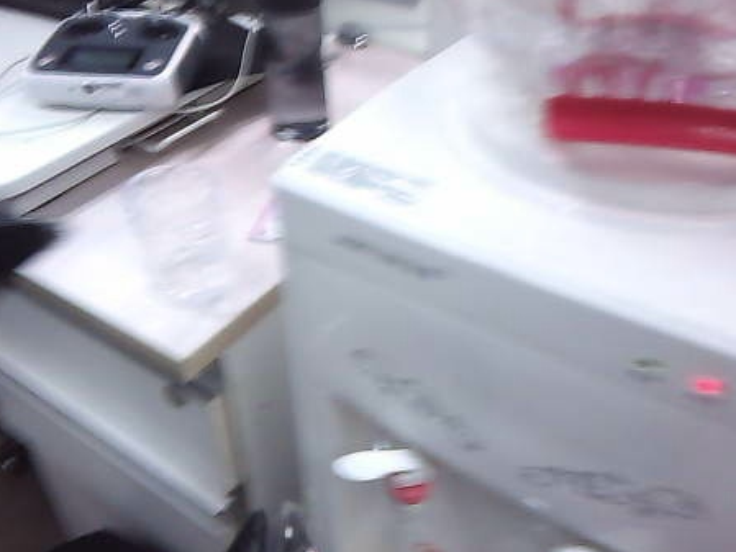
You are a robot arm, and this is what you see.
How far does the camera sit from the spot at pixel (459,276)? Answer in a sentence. From the lens, the spot at pixel (459,276) is about 0.357 meters away.
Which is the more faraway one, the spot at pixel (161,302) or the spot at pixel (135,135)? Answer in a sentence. Between the spot at pixel (161,302) and the spot at pixel (135,135), the more distant from the lens is the spot at pixel (135,135).
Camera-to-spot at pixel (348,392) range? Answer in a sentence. Measured from the camera, the spot at pixel (348,392) is 0.462 meters away.
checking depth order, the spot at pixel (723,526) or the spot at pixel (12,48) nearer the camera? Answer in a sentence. In the comparison between the spot at pixel (723,526) and the spot at pixel (12,48), the closer to the camera is the spot at pixel (723,526).
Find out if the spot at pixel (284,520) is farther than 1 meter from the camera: nope
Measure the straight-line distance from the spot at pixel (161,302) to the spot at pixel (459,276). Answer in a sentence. Taking depth into account, the spot at pixel (161,302) and the spot at pixel (459,276) are 0.363 meters apart.
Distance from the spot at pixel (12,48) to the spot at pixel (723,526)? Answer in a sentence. The spot at pixel (723,526) and the spot at pixel (12,48) sit about 0.967 meters from each other.
